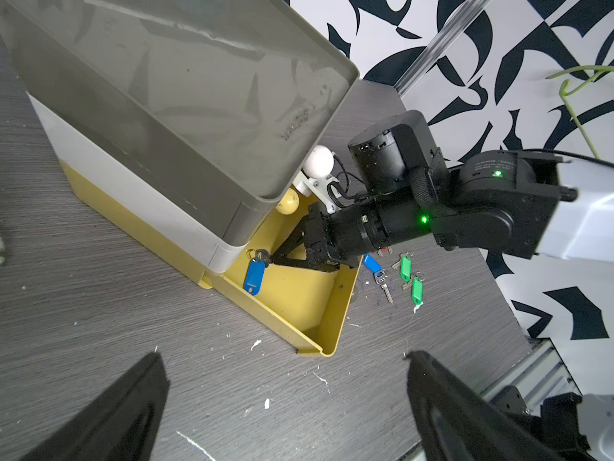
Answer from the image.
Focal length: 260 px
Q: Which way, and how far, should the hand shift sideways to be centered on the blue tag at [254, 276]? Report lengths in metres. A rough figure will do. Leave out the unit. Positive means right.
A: -0.04
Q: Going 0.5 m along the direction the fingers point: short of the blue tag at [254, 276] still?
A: No.
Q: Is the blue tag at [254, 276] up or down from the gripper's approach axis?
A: down
